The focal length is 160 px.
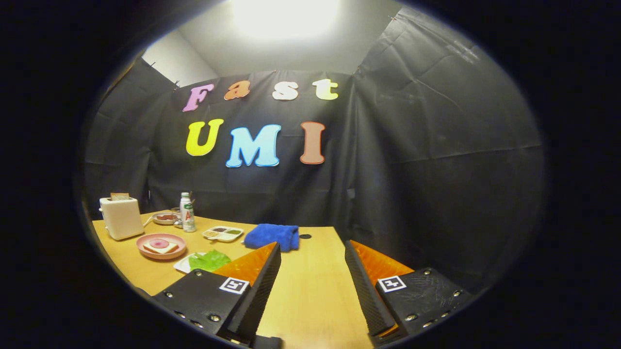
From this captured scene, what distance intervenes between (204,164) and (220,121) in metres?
0.251

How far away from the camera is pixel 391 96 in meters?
0.545

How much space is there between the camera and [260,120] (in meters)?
0.636

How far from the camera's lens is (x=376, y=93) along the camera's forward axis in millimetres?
554

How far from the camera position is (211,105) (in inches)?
23.07

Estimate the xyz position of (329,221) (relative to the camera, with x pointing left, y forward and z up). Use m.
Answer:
(-0.065, 0.686, -0.209)

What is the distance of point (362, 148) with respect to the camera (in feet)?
2.117

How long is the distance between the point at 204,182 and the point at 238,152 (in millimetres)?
237

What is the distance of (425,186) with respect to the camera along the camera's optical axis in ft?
1.482

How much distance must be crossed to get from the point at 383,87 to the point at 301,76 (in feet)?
1.248

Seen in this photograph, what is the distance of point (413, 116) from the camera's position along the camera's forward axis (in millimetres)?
510

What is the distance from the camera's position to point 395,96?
539mm

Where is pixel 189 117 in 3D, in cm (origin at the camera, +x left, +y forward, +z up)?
(68.8, 60.0, 40.3)

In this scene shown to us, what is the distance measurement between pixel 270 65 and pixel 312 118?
41.3cm

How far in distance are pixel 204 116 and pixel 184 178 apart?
383mm

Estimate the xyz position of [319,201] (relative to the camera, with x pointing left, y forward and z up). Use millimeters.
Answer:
(-19, 677, -103)

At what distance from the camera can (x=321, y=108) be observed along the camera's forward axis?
633mm

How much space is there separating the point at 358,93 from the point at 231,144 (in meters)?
0.631
